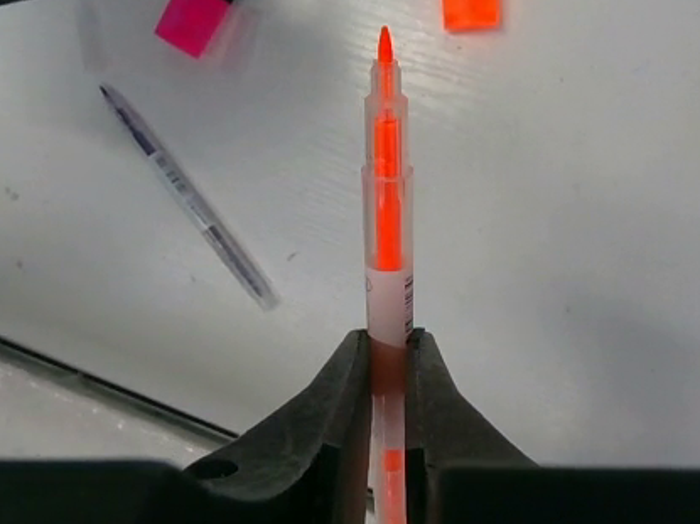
Can you estimate how far the spot at pixel x=565, y=68 is from the spot at pixel x=457, y=14? I need it in metres.

I get 0.058 metres.

So how far away from us is the spot at pixel x=457, y=14 in this picture? I need it in metres.

Somewhere near 0.302 metres.

Compute the depth of the spot at pixel x=565, y=68 in camera coordinates. I need it in metres.

Roughly 0.307 metres.

Which is further off, the spot at pixel x=363, y=294 or the spot at pixel x=324, y=518?

I think the spot at pixel x=363, y=294.

Quick check: how far is the spot at pixel x=208, y=438 from the spot at pixel x=565, y=263? I need it in metres.

Somewhere around 0.221 metres.

the depth at the spot at pixel x=292, y=366? I need it in metres.

Looks like 0.366 metres.

